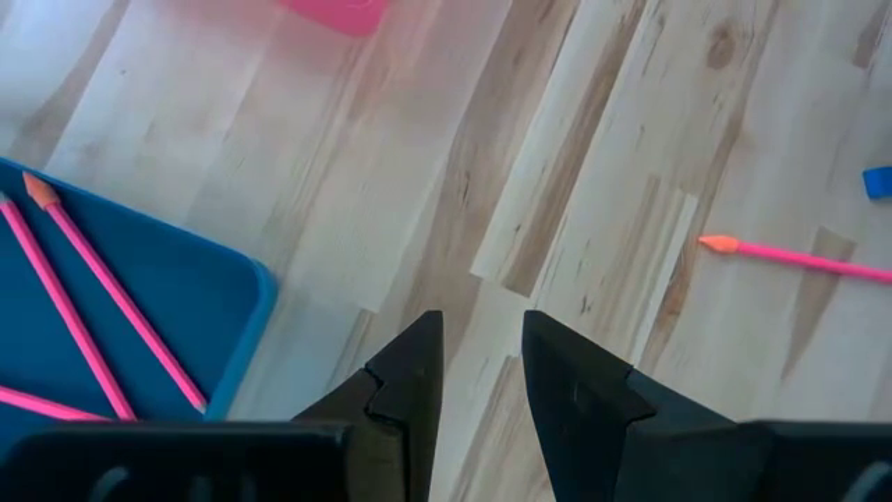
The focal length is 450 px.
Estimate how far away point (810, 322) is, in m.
0.323
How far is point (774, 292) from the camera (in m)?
0.322
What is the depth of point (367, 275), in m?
0.293
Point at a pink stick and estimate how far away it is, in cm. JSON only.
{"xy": [103, 274], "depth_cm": 27.1}
